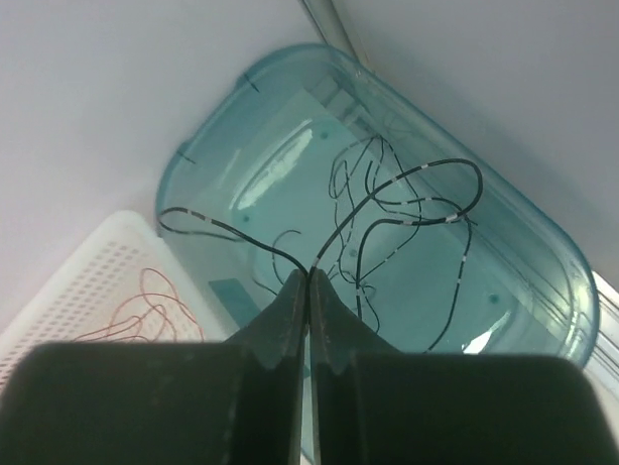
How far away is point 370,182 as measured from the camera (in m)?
0.402

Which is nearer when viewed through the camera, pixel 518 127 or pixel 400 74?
pixel 518 127

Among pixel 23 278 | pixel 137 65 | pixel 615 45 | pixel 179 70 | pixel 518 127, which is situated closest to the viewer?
pixel 615 45

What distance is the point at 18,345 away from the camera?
0.433 metres

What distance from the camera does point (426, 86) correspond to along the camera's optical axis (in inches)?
12.89

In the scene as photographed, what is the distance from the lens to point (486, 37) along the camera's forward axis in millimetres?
213

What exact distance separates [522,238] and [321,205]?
197 millimetres

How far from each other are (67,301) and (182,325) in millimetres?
128

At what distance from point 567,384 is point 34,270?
1.615 ft

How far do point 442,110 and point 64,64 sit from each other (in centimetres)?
29.9

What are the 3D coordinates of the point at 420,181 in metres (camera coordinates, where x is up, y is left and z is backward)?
(0.050, -0.108, -0.381)

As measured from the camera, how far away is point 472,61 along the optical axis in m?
0.242

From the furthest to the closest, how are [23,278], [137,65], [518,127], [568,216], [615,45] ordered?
1. [23,278]
2. [137,65]
3. [568,216]
4. [518,127]
5. [615,45]

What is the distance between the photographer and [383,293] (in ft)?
1.243

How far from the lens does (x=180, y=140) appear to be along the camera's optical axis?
1.332ft

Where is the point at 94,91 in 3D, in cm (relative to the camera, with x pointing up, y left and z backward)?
(11.2, 17.2, -31.2)

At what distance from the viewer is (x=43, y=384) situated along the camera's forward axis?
32 millimetres

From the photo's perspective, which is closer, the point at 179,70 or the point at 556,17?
the point at 556,17

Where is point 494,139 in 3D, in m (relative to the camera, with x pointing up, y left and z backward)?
(0.071, -0.141, -0.299)

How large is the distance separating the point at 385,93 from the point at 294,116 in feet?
0.423

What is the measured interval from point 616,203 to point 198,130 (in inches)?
13.97

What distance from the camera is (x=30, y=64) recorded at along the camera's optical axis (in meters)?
0.270
